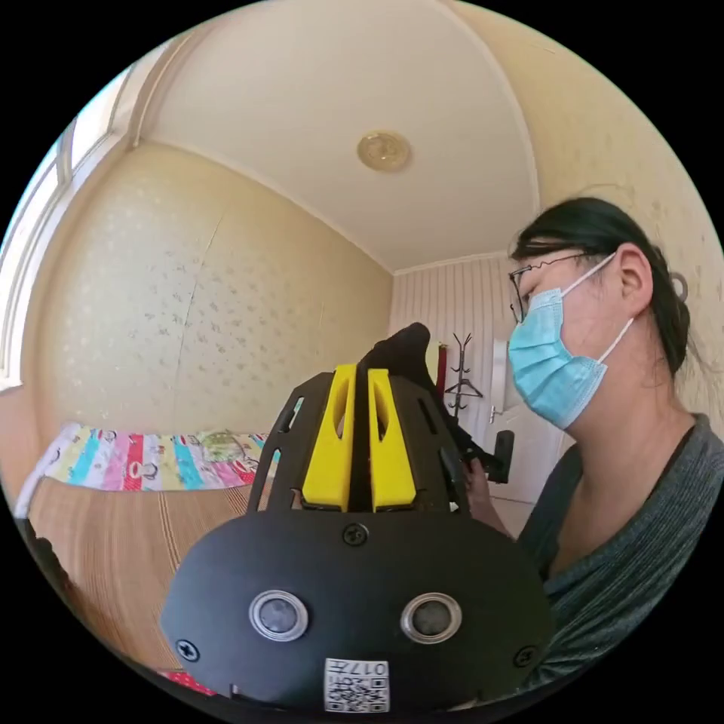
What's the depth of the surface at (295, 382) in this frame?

2.63m

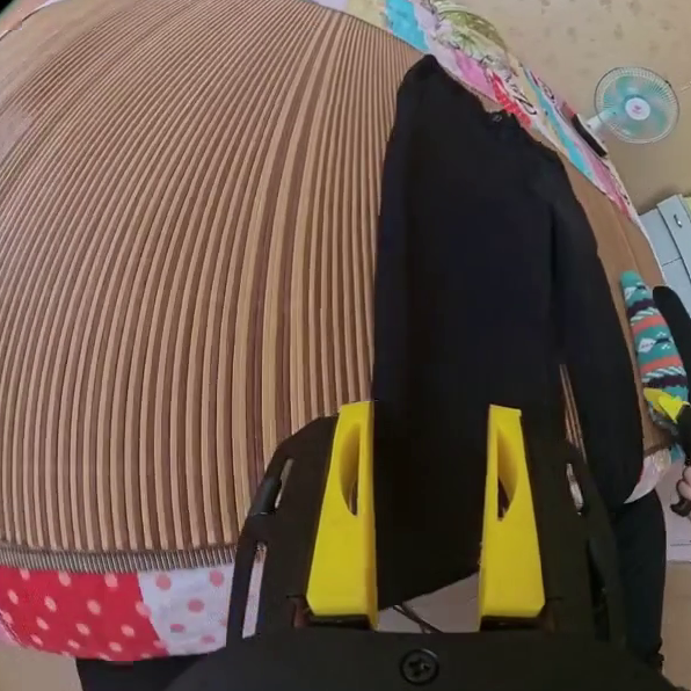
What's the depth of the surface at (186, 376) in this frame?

0.22m

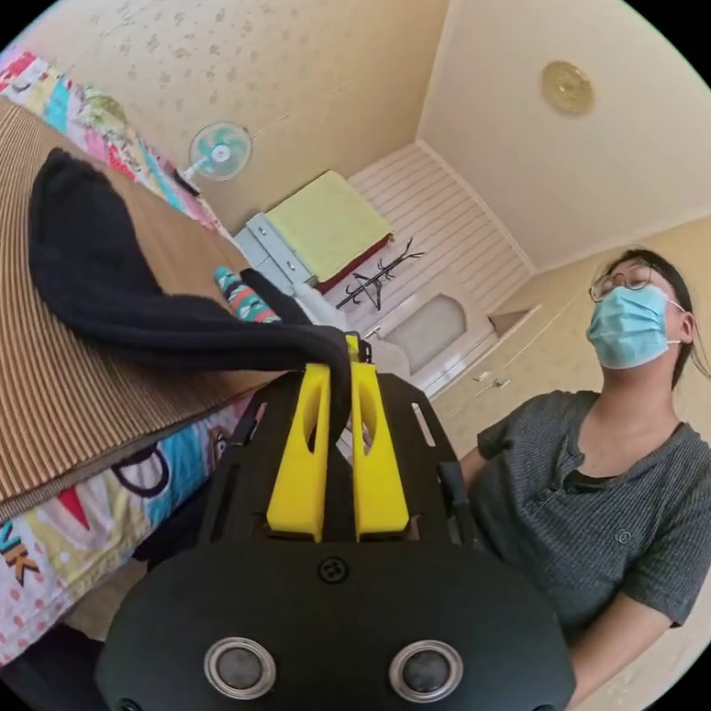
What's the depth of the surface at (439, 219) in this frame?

3.34m

